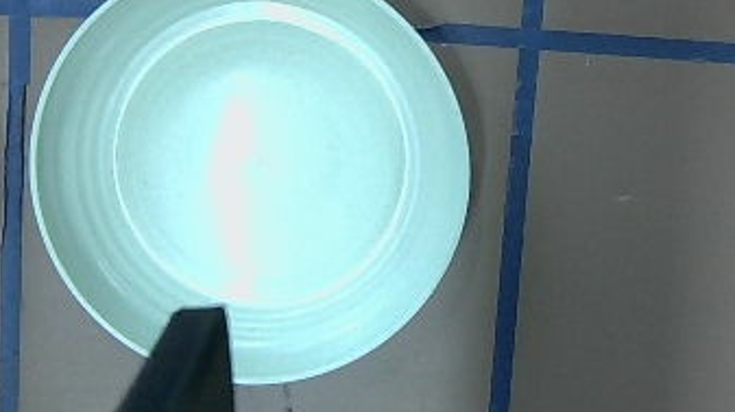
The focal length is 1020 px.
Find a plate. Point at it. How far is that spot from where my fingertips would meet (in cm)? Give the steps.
Where the fingertips would meet: at (535, 327), depth ≈ 15.9 cm
Plate: at (254, 147), depth ≈ 48.0 cm
Forward = object depth - fingertip depth = 48.0 - 15.9 = 32.1 cm
Right of the fingertips ≈ -10.9 cm
Down from the fingertips ≈ -0.7 cm
Total distance = √(forward² + right² + down²) = √(32.1² + (-10.9)² + (-0.7)²) = 33.9 cm
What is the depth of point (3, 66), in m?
0.481
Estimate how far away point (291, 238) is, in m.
0.485
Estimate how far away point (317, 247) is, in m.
0.486
